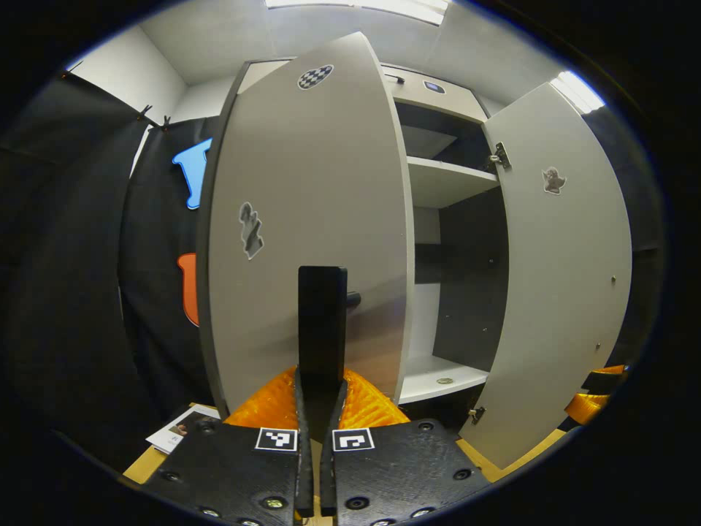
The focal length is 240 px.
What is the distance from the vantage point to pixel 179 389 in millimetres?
458

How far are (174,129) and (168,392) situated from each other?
38.74 inches

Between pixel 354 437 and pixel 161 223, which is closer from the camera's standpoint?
pixel 354 437

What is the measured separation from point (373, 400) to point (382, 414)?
0.01m

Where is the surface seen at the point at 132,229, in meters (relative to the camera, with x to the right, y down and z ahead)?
(-0.611, -0.116, 0.440)

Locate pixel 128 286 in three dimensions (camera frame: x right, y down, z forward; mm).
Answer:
(-616, 72, 428)

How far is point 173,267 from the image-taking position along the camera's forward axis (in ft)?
1.60

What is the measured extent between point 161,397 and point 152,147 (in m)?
0.93

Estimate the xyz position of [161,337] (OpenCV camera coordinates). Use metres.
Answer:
(-0.515, 0.237, 0.455)

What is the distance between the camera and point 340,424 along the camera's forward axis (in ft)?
0.24

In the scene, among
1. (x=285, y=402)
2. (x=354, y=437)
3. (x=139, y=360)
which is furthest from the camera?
(x=139, y=360)

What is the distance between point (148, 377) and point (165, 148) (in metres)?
0.83

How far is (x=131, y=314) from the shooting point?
1.400ft

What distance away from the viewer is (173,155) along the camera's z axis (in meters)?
0.49

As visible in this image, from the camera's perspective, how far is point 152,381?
427 millimetres

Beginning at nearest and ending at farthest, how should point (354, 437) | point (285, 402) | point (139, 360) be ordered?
point (354, 437), point (285, 402), point (139, 360)

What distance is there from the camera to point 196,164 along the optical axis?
513 millimetres

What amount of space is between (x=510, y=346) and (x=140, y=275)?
30.99 inches

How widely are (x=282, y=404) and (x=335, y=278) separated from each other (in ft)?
0.24

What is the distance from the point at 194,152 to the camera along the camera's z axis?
51.1 centimetres

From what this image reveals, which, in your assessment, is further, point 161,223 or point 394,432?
point 161,223

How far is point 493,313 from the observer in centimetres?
23.8
